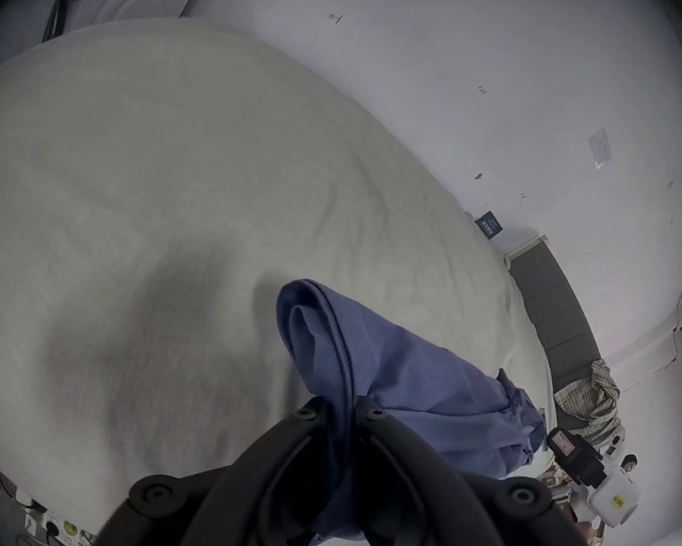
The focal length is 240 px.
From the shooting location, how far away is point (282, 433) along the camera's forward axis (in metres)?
0.070

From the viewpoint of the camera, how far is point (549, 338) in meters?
0.843

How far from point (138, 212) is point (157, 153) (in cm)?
7.0

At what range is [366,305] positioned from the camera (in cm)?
23.4

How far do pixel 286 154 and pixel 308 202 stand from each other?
0.080 metres

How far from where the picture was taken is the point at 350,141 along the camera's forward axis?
17.43 inches

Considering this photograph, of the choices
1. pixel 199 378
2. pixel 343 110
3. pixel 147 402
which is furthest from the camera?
pixel 343 110

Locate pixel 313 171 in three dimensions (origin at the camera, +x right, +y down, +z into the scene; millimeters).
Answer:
(-34, -130, 294)

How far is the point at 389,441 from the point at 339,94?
35.88 inches

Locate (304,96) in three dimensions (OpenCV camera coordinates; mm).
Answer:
(-78, -385, 437)

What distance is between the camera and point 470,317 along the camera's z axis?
0.412m

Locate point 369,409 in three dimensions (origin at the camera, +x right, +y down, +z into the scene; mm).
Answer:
(11, 53, 84)

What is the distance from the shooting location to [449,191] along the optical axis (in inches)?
44.69

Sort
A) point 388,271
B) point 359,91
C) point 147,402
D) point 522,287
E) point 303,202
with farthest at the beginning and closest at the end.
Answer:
point 522,287 > point 359,91 > point 388,271 > point 303,202 > point 147,402

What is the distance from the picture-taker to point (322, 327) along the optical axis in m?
0.107

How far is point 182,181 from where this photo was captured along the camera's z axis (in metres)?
0.164

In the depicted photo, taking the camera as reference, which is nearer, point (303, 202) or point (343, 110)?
point (303, 202)

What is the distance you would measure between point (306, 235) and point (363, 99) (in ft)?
3.183

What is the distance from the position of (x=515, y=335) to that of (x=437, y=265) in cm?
48.5

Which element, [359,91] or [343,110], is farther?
[359,91]

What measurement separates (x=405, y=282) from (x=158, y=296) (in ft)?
0.875

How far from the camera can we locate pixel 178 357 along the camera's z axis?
112mm
